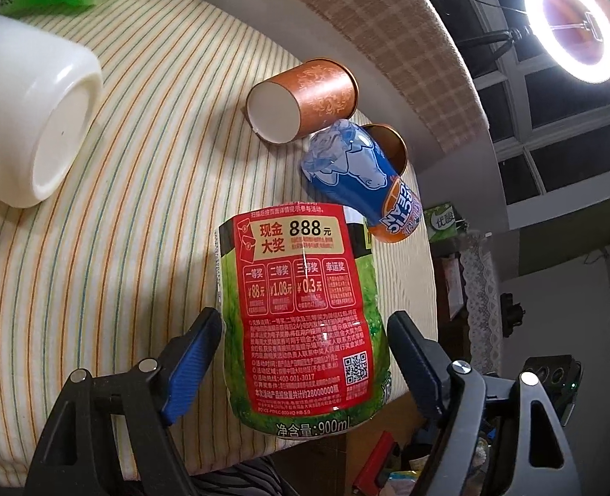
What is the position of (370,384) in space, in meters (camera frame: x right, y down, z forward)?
(0.025, 0.051, 0.088)

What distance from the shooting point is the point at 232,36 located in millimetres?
201

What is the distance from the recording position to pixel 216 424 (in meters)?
0.121

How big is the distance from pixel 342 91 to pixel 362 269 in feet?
0.555

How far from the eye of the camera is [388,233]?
254mm

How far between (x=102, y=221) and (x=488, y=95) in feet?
5.833

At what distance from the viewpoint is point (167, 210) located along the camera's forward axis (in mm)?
133

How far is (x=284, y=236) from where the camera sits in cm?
9.3

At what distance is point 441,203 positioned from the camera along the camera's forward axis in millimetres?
773

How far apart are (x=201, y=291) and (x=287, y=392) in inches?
3.25

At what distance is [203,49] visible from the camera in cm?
17.1

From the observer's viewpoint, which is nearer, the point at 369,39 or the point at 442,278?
the point at 369,39

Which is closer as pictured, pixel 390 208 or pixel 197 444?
pixel 197 444

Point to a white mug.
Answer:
(23, 115)

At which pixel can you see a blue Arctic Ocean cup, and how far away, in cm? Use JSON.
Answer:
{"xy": [361, 183], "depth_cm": 20.3}

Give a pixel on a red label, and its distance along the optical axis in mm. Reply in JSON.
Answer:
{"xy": [301, 316], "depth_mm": 86}

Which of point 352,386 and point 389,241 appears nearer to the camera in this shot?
point 352,386

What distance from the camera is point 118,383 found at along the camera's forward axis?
0.199 ft

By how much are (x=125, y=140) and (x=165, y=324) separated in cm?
10.7

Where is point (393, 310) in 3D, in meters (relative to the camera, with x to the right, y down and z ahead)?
(0.106, 0.075, 0.297)
